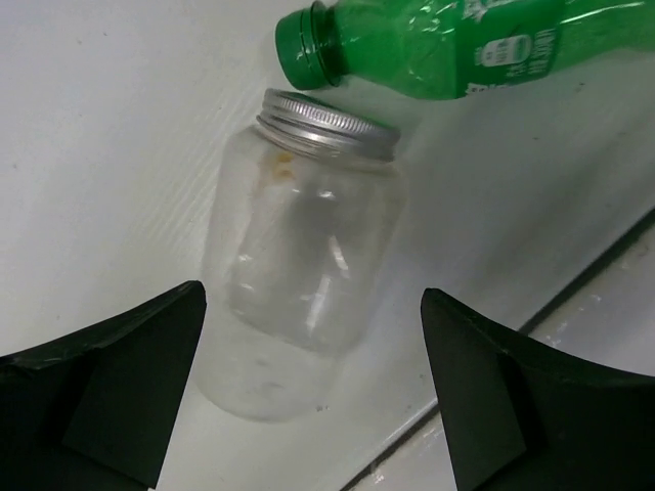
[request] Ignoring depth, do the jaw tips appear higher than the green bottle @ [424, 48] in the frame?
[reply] No.
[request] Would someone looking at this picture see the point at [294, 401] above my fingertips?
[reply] No.
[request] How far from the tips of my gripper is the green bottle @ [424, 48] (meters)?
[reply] Measured from the fingertips, the green bottle @ [424, 48] is 0.093 m away.
